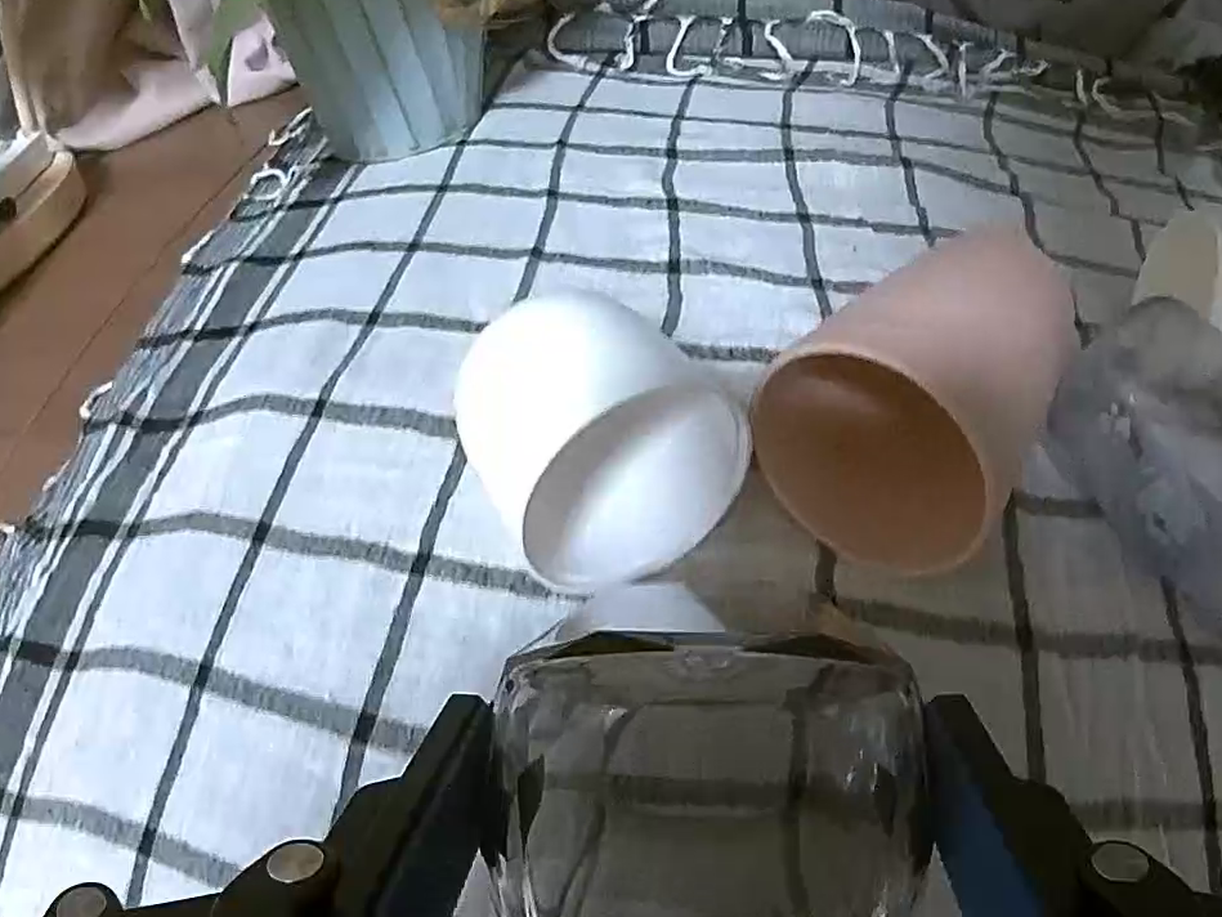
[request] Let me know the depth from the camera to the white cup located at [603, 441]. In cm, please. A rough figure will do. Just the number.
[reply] 18
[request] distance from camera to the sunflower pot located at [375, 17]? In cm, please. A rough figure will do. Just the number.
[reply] 31
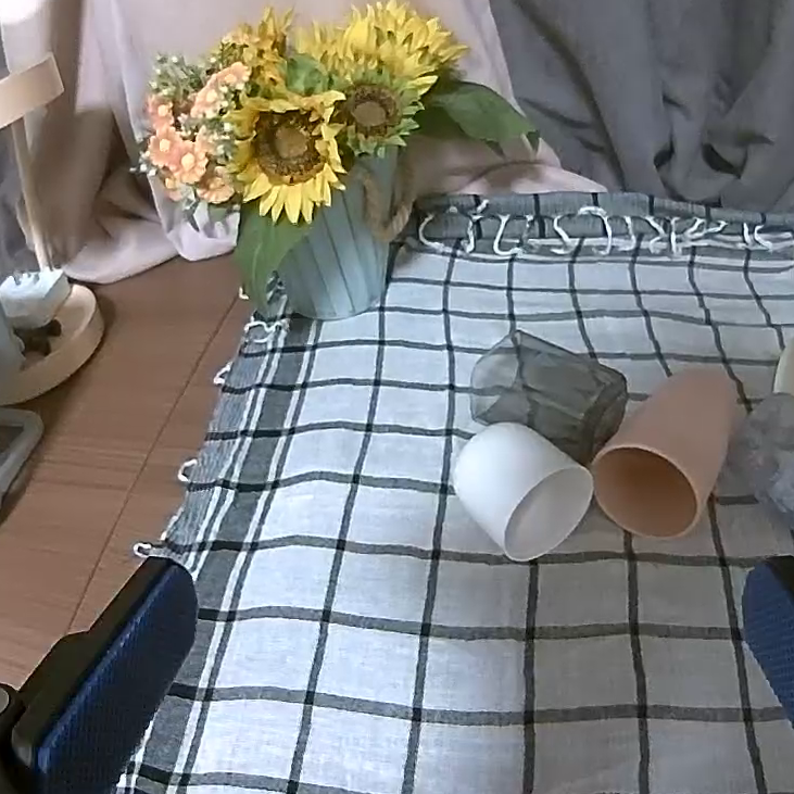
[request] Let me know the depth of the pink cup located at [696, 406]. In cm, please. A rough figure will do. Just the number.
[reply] 40
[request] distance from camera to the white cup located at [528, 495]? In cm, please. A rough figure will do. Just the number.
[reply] 36
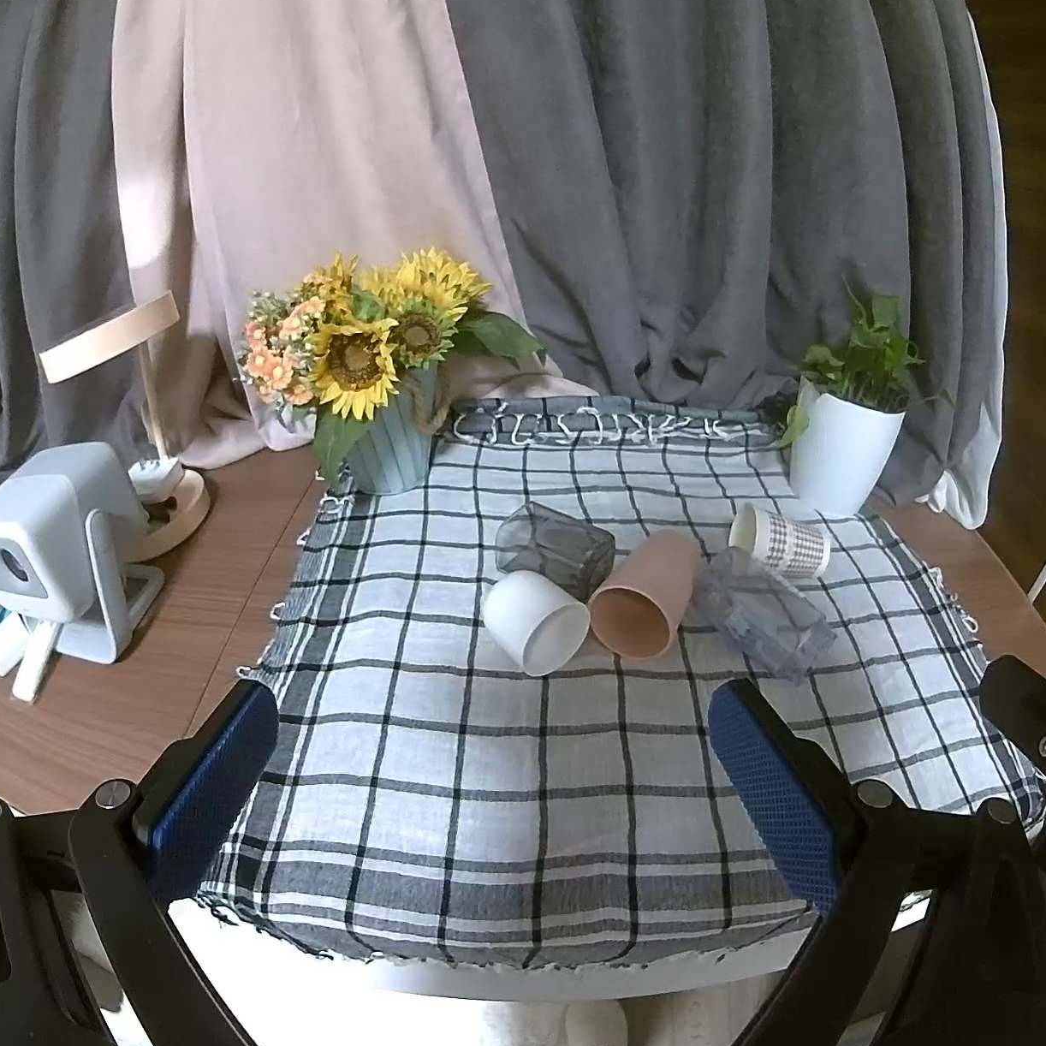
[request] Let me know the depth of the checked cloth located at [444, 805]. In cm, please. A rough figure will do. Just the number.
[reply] 32
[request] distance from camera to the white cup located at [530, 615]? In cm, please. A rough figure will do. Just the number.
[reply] 38
